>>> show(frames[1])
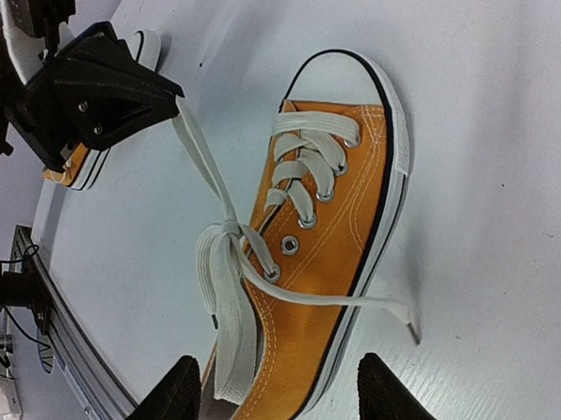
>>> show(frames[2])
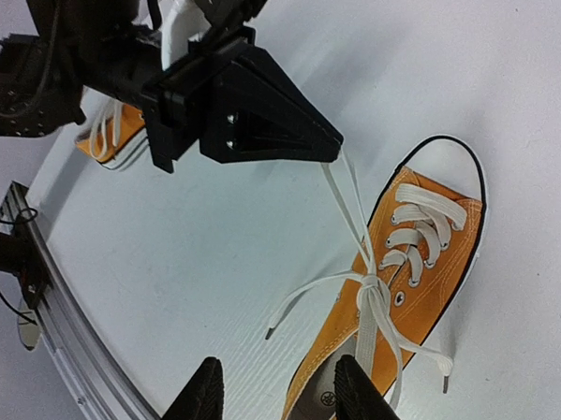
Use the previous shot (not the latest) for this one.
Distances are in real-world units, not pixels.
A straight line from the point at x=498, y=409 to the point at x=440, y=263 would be 9.7 cm long.
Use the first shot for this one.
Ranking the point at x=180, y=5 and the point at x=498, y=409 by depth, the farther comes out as the point at x=180, y=5.
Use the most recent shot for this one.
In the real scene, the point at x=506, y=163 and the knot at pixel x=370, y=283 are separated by 17.5 cm, point to point.
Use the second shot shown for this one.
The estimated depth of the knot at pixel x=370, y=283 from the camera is 17.2 cm.
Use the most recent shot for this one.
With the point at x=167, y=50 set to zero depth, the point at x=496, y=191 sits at 7.3 cm.
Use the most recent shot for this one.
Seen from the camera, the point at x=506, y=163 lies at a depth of 22.9 cm.
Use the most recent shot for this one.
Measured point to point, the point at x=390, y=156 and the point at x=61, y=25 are 27.7 cm apart.
